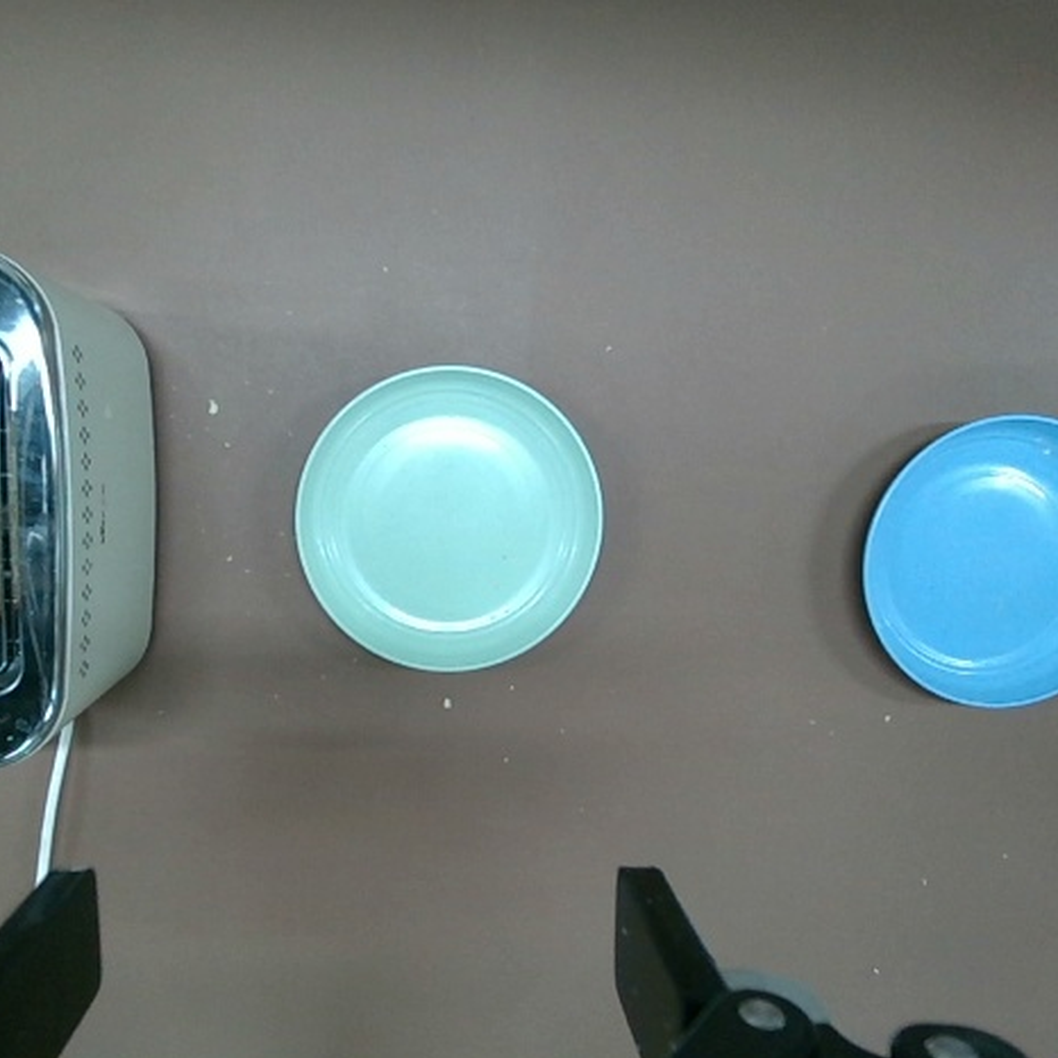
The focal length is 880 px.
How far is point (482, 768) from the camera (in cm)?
61.3
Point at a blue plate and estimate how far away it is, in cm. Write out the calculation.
Pixel: (1002, 539)
Edges: (998, 418), (998, 707)
Apparent size = 707 - 418 = 289 px
Real size ≈ 19.6 cm
Depth = focal length · real size / apparent size = 880 · 19.6 / 289 = 59.7 cm
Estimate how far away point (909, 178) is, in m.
0.571
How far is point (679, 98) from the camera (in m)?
0.561
